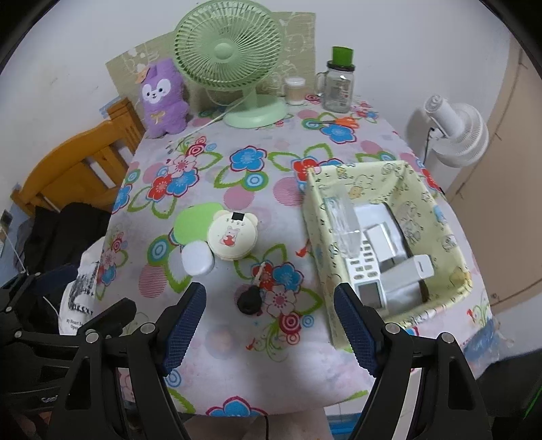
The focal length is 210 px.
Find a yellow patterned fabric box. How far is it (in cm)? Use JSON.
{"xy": [394, 183], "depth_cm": 26.3}
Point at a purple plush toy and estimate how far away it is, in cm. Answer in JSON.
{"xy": [164, 107], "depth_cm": 42.1}
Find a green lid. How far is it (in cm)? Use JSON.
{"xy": [341, 60], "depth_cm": 35.0}
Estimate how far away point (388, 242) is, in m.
0.232
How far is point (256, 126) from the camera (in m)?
0.457
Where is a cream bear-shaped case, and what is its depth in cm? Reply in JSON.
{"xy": [232, 236], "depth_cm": 29.8}
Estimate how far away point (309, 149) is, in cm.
40.0
